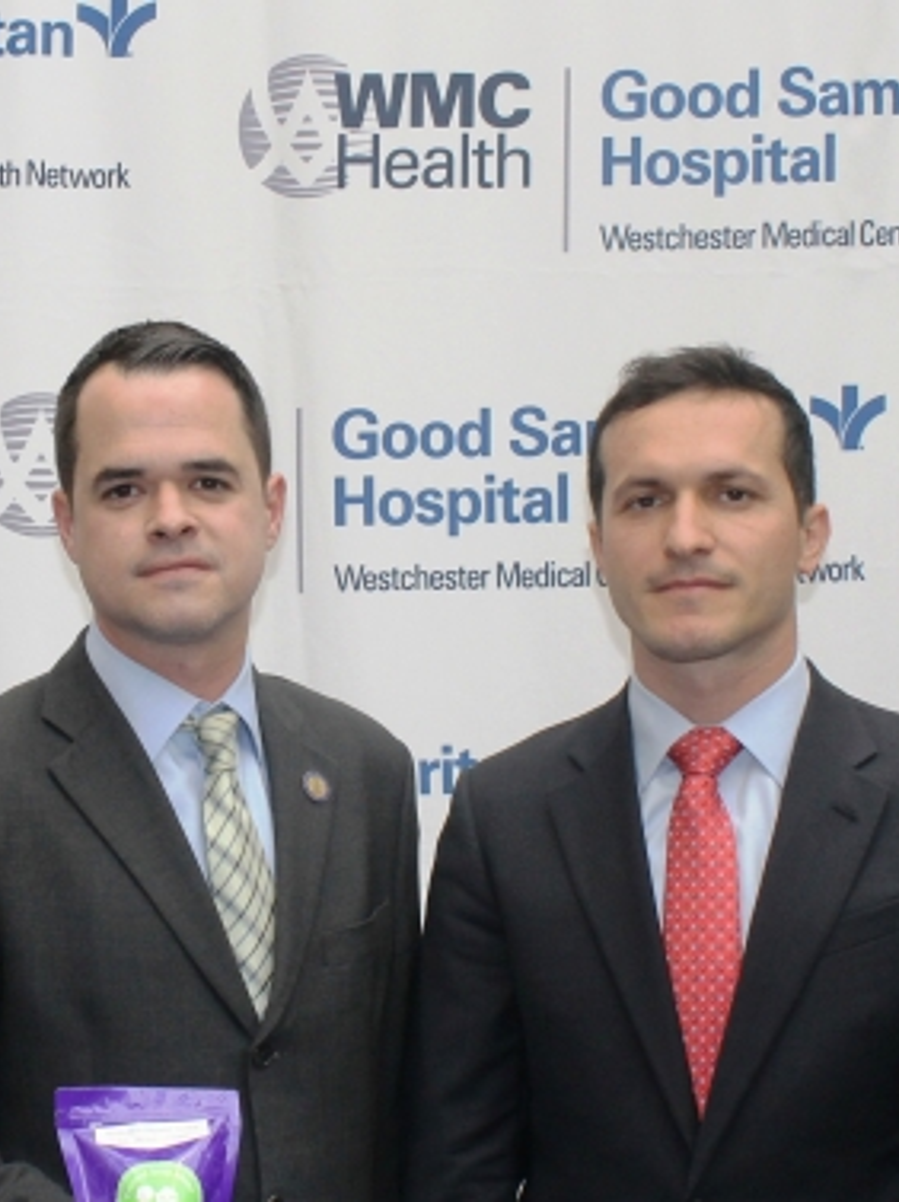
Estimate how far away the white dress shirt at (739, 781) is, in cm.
231.4
